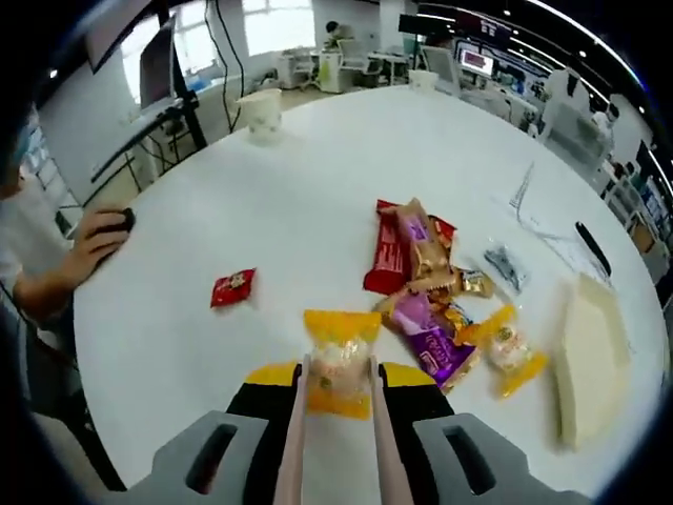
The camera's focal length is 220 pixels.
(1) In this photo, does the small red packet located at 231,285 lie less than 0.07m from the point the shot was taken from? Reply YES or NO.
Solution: NO
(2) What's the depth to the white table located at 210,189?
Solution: 0.254m or so.
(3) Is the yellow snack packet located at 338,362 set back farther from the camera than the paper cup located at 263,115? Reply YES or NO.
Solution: NO
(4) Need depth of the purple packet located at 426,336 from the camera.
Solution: Close to 0.132m.
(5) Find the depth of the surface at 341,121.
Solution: Its depth is about 0.362m.
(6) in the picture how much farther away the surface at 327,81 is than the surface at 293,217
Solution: 2.535m more distance.
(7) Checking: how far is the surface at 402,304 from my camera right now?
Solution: Looks like 0.147m.
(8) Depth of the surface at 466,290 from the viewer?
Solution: 0.164m, roughly.
